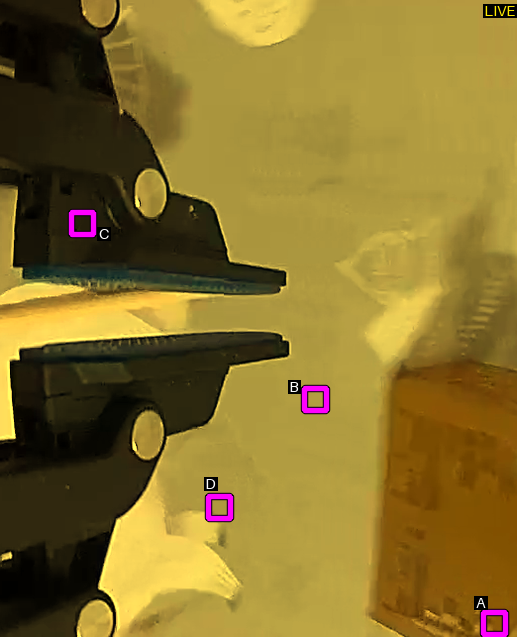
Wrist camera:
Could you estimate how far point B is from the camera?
Maybe 27.7 cm.

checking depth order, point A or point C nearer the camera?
Point C is in front.

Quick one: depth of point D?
25.4 cm.

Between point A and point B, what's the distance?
Around 14.4 cm.

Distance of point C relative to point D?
20.1 cm

